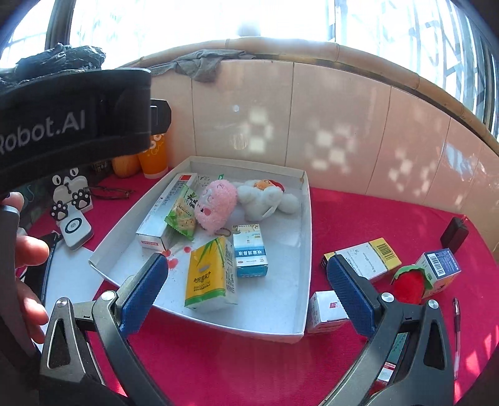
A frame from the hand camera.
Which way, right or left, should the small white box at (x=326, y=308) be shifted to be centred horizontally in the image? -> left
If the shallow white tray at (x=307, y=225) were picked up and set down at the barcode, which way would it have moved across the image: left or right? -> right
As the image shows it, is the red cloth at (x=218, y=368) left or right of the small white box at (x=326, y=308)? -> left
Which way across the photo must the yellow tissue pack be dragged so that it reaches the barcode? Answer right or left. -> right
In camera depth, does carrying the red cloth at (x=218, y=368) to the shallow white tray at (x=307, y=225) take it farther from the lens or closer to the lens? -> farther
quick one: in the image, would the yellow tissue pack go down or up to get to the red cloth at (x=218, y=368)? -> down
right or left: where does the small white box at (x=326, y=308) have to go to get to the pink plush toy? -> left
